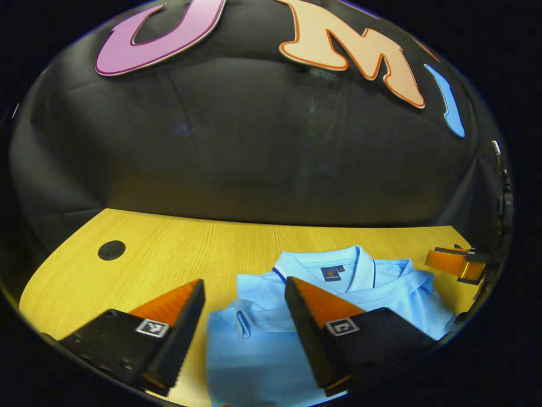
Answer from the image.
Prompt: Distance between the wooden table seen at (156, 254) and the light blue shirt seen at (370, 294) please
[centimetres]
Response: 31.1

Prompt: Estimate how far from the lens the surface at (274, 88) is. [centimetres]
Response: 20.3

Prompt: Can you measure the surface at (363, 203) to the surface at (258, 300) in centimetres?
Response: 27.2

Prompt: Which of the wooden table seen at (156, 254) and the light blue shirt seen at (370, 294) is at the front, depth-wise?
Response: light blue shirt

